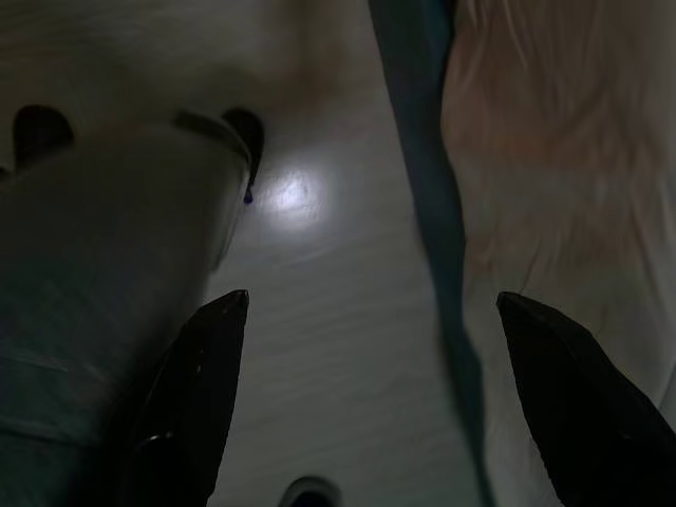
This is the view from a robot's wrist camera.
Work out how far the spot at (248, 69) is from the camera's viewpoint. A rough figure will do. 542 millimetres
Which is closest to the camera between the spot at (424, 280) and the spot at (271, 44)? the spot at (271, 44)
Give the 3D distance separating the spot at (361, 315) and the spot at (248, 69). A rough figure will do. 376 millimetres
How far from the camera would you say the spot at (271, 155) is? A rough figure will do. 580 millimetres
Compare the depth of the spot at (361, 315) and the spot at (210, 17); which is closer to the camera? the spot at (210, 17)
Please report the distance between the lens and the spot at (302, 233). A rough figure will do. 610 millimetres
